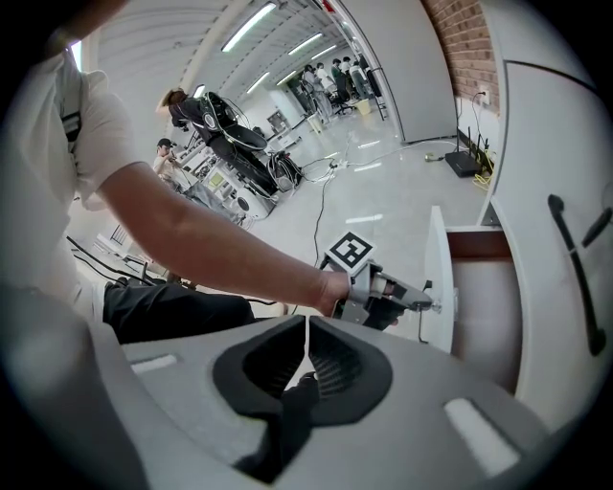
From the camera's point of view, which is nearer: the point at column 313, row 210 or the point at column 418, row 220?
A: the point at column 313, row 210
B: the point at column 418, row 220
B
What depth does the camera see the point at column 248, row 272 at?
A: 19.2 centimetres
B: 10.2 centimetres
A
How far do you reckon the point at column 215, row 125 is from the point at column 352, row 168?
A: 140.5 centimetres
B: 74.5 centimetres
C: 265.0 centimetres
A
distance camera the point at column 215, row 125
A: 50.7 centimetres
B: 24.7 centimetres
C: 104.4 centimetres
C
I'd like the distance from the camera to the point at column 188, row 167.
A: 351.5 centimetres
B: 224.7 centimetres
A
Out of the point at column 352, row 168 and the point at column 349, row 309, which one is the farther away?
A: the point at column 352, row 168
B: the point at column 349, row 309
A
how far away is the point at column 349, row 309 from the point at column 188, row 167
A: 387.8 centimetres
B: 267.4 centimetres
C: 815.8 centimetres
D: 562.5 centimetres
D
